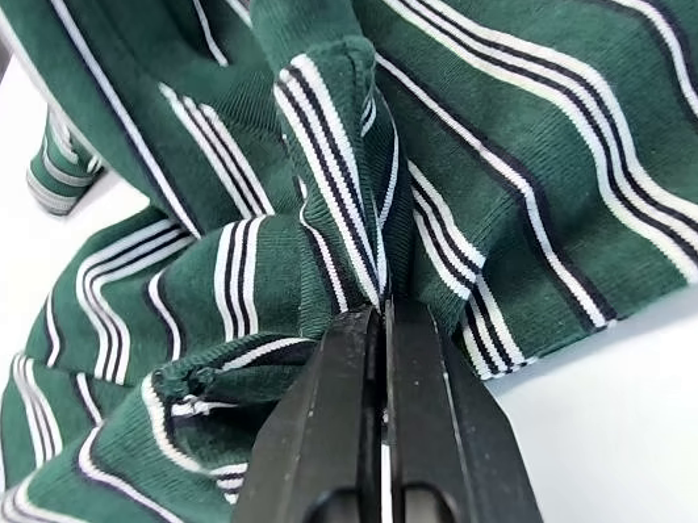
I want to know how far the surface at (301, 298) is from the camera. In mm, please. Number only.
97
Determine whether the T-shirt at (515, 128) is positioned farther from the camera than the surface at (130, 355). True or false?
False.
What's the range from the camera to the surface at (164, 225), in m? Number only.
0.166
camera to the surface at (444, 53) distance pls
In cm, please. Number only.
12.2
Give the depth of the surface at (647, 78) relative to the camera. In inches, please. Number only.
3.5
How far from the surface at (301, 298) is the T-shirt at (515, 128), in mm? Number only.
68
